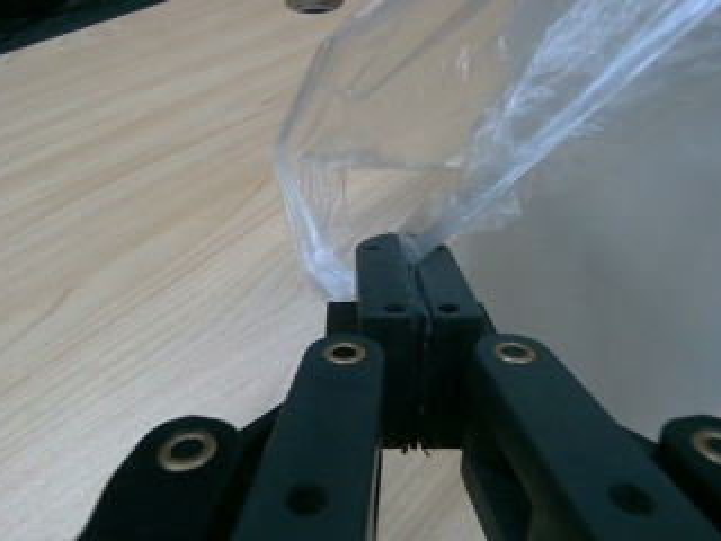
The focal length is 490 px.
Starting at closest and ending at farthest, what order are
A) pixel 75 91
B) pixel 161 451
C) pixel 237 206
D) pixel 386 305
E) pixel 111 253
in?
1. pixel 161 451
2. pixel 386 305
3. pixel 111 253
4. pixel 237 206
5. pixel 75 91

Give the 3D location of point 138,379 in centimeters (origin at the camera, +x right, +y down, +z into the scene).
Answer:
(-8.9, 4.4, 19.5)

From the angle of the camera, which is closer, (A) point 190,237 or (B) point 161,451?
(B) point 161,451

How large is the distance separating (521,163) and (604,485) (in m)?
0.100

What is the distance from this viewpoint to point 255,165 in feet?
0.911

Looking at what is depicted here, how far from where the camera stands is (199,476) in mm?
55

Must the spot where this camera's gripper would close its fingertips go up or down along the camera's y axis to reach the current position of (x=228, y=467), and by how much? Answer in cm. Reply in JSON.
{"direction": "down", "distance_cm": 2.1}

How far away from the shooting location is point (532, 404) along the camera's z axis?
64 mm

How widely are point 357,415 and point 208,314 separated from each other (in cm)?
16.6

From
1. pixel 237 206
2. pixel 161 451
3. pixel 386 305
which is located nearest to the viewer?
pixel 161 451

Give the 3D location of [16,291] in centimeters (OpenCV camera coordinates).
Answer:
(-15.7, 1.0, 22.2)

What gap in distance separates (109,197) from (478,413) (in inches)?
9.68

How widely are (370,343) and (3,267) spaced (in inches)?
9.03

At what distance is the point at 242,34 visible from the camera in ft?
1.232

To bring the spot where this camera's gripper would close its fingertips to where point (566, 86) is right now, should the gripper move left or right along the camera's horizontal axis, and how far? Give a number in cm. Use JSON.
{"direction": "right", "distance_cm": 5.3}

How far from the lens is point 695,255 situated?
24.2 centimetres

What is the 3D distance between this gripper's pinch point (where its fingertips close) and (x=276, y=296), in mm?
120

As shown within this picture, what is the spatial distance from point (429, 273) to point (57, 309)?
0.612 feet

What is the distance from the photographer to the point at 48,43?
1.200 feet

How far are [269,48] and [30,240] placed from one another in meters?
0.215

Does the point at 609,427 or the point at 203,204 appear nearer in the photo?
the point at 609,427

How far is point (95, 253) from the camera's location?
0.236 m

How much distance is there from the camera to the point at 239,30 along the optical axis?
38.1 cm

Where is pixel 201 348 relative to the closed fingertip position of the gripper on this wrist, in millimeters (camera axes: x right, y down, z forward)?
(-76, 30, 93)

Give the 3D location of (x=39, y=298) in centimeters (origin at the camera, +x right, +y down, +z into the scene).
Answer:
(-14.5, 1.3, 21.9)

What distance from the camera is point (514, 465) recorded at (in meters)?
0.062

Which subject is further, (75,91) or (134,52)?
(134,52)
